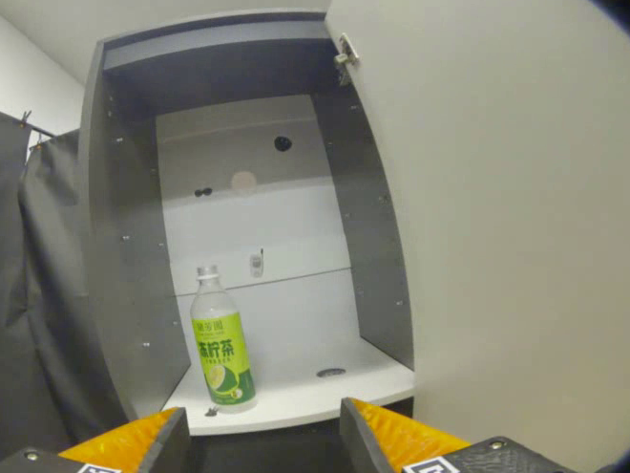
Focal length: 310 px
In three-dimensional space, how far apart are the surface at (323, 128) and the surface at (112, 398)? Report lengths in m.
~1.108 m.
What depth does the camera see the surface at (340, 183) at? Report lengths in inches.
~23.8 in.
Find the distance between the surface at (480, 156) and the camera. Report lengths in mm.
~213 mm.
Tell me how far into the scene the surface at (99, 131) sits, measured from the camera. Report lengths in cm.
~31.0 cm.
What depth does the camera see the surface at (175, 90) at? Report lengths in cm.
~47.5 cm.
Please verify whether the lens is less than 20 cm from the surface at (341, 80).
No.
